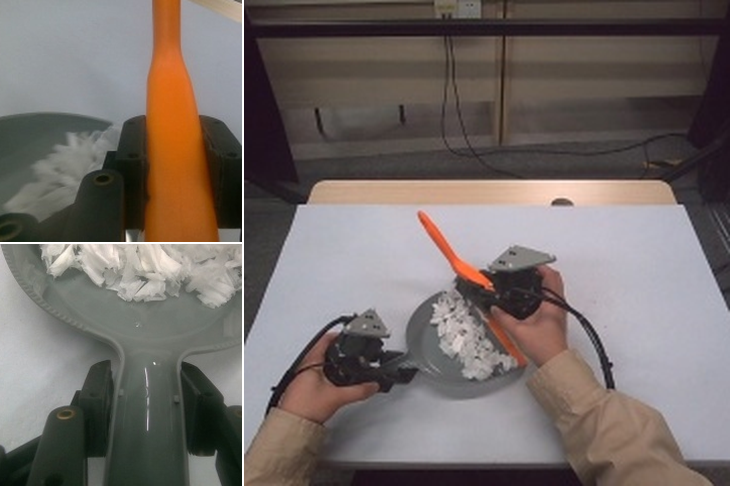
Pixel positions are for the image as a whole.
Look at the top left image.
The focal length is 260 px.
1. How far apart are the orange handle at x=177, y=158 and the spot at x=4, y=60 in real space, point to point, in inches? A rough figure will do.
Looks like 9 inches.
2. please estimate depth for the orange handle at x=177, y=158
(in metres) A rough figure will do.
It's 0.09 metres away.
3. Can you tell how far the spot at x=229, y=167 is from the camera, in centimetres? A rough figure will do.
7 centimetres from the camera.
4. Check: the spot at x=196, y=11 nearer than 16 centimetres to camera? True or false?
False.
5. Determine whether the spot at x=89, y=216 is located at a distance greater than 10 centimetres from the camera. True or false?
False.
